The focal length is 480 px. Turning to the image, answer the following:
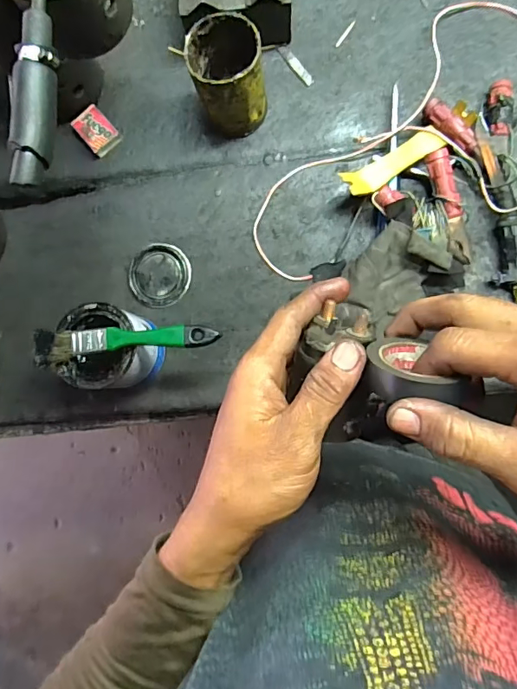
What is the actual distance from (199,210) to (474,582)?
43.9 centimetres

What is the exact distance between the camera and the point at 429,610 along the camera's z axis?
271mm

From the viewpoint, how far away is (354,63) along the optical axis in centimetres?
54.2

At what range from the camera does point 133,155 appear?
22.12 inches

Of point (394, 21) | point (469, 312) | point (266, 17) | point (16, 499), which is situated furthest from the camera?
point (16, 499)

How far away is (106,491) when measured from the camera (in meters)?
1.45

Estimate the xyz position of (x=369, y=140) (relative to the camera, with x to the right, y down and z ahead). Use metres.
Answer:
(0.124, -0.232, 0.527)

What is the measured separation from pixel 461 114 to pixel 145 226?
0.37 meters

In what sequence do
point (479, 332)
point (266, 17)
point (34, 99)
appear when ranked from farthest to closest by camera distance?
point (266, 17)
point (34, 99)
point (479, 332)

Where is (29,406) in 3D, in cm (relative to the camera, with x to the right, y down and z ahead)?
(-27.9, 7.2, 58.3)

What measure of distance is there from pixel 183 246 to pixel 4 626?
1483 millimetres

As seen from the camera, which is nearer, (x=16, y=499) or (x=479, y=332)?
(x=479, y=332)

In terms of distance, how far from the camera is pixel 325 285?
30.7cm

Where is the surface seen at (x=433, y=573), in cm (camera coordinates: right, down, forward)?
(10.1, 13.1, 30.1)

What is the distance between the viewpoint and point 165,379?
56.8 centimetres

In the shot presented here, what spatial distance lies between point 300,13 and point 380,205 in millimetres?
271

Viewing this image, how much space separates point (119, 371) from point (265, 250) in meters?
0.21

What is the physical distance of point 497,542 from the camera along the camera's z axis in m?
0.38

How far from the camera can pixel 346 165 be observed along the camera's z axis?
54.6cm

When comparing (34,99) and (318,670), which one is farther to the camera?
(34,99)

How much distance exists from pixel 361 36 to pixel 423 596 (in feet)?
1.85

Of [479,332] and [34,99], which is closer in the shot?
[479,332]

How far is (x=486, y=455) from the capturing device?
22.8 centimetres
